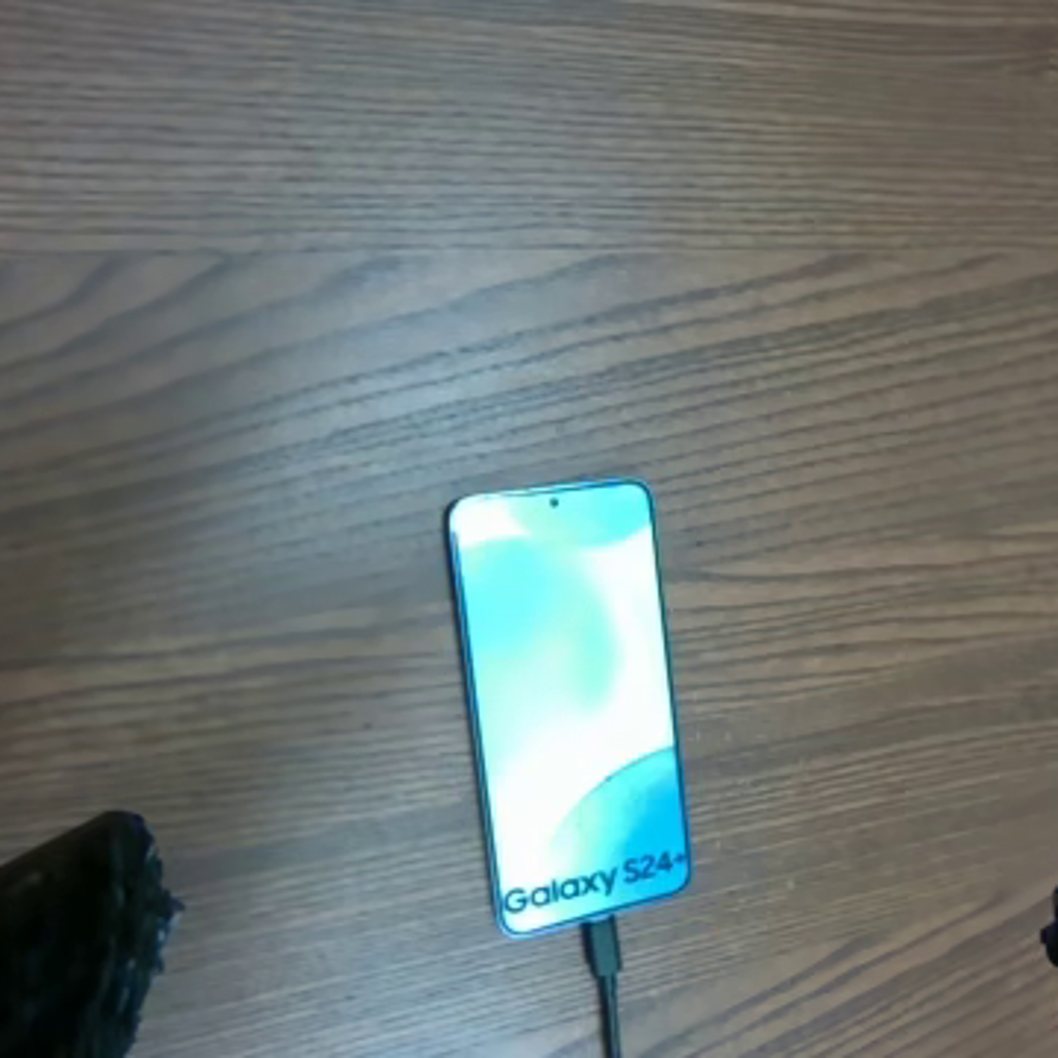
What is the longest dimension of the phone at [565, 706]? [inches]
about 6.2 inches
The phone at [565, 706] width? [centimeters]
about 7.4 centimeters
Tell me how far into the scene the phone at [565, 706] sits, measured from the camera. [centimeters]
about 34.1 centimeters
